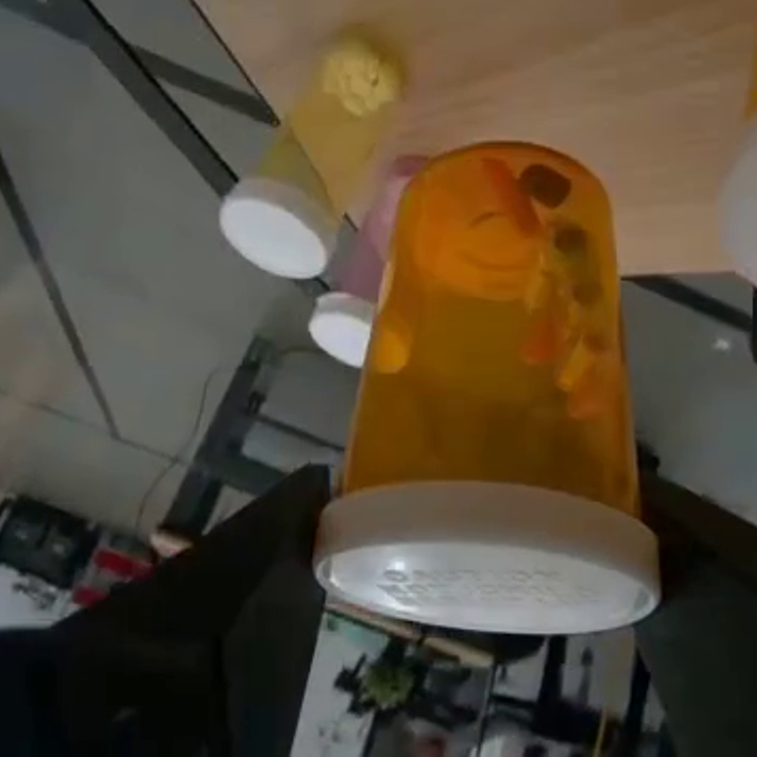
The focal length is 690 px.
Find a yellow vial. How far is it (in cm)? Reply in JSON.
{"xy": [281, 211], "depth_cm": 14.6}
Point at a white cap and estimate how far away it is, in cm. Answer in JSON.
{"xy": [447, 553], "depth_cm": 8.0}
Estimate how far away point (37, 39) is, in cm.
157.7
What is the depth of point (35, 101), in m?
1.773
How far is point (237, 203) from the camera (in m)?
0.147
